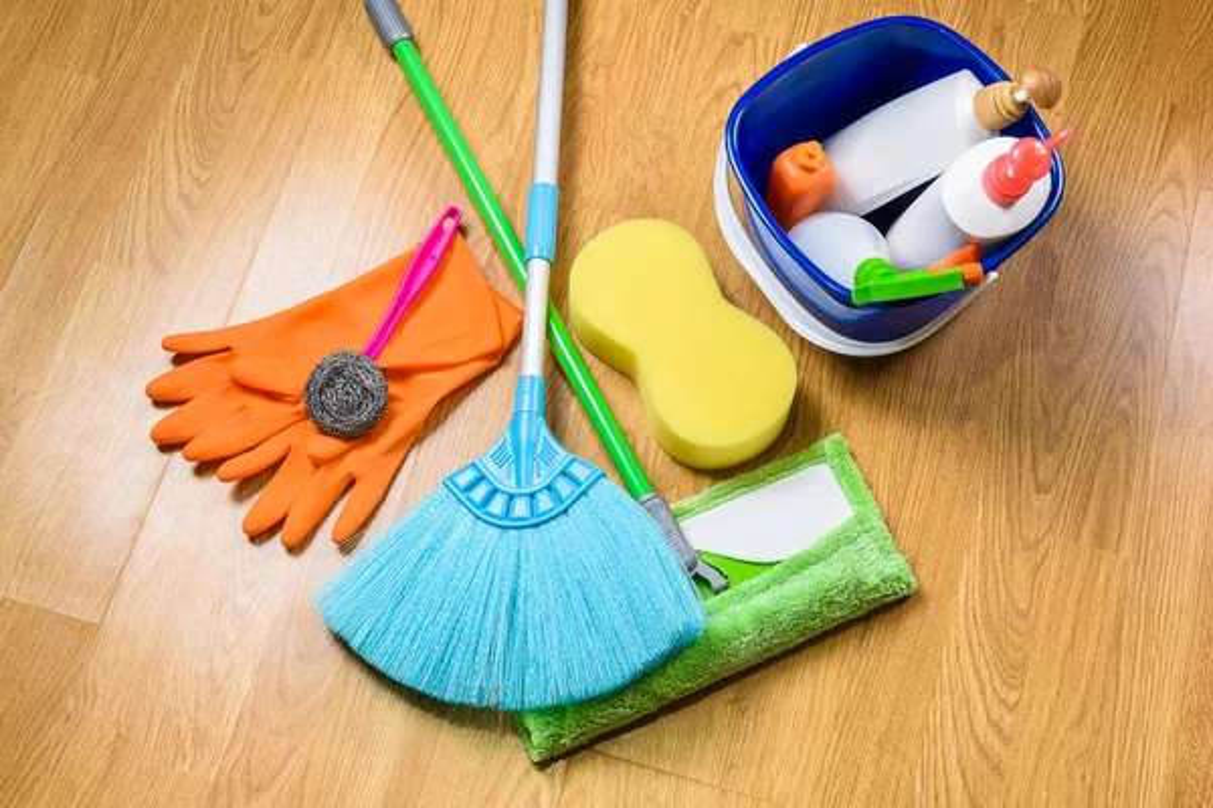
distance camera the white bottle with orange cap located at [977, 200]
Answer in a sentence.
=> Its depth is about 141 centimetres.
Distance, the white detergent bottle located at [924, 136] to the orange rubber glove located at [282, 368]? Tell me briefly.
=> Roughly 54 centimetres.
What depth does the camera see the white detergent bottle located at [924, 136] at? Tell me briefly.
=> Roughly 148 centimetres from the viewpoint.
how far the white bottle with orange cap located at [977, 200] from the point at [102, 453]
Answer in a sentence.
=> My estimate is 71 centimetres.
